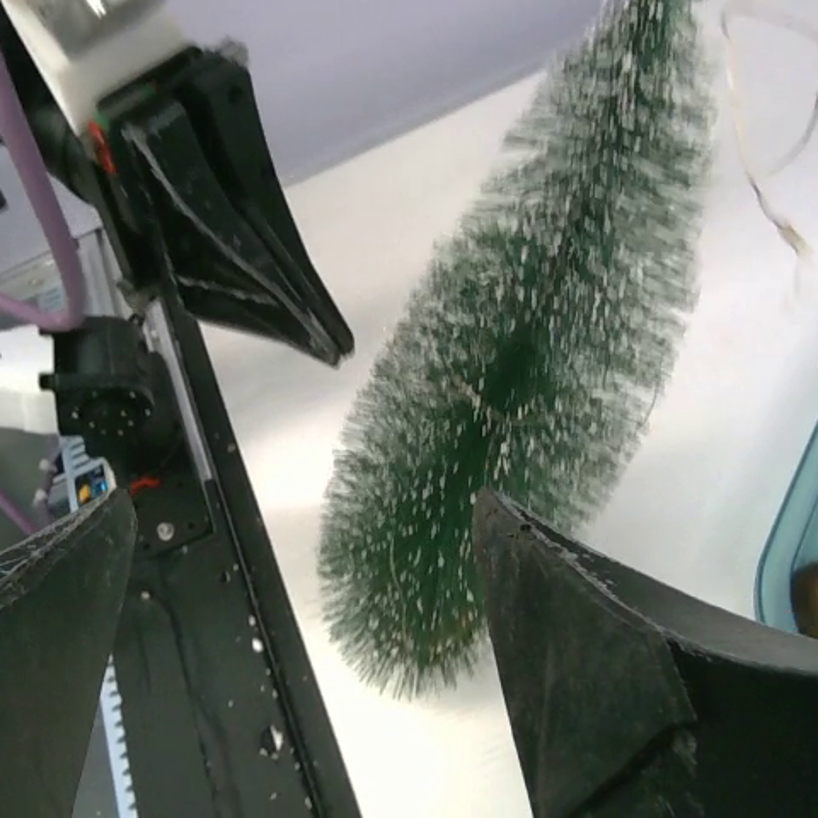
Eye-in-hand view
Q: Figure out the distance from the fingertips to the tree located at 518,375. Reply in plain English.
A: approx 11.7 cm
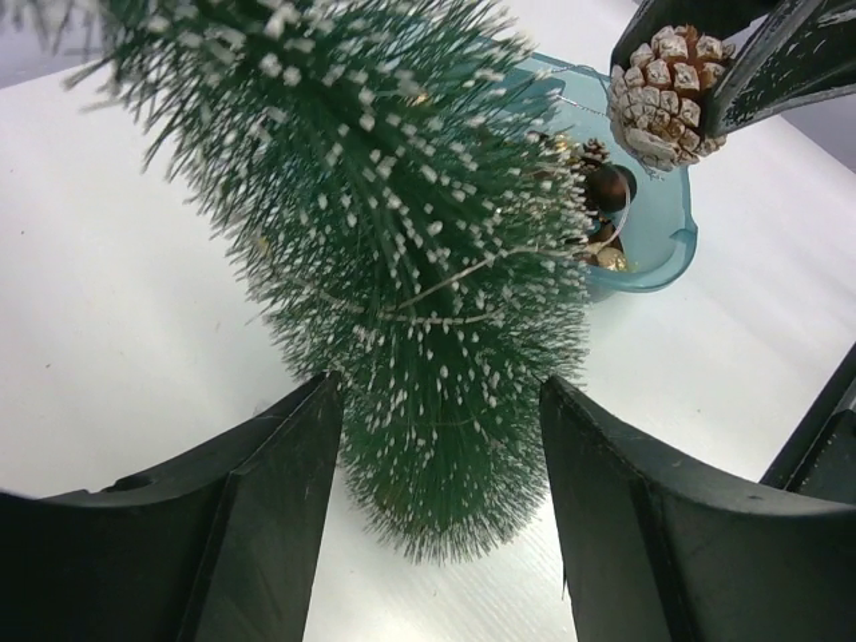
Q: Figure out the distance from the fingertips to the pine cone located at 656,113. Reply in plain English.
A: approx 10.8 cm
